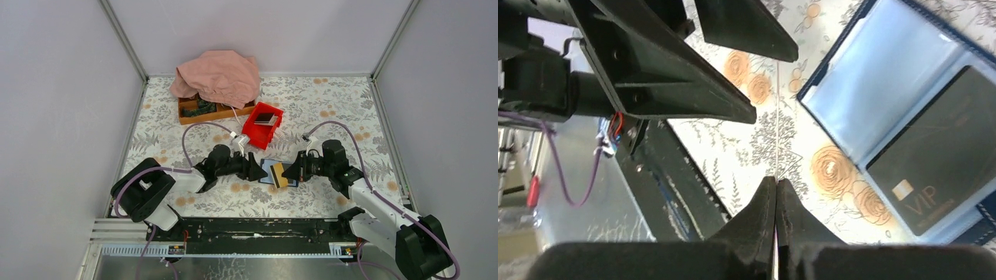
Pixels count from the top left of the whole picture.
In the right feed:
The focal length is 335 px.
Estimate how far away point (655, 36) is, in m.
0.16
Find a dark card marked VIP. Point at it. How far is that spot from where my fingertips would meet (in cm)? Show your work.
Where the fingertips would meet: pixel (777, 182), depth ≈ 14.9 cm
Dark card marked VIP: pixel (958, 147), depth ≈ 17.8 cm
Forward = object depth - fingertip depth = 17.8 - 14.9 = 2.9 cm
Right of the fingertips ≈ 9.7 cm
Down from the fingertips ≈ -1.6 cm
Distance = √(forward² + right² + down²) = √(2.9² + 9.7² + (-1.6)²) = 10.2 cm
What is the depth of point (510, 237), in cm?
207.2
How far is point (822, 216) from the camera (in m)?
0.25
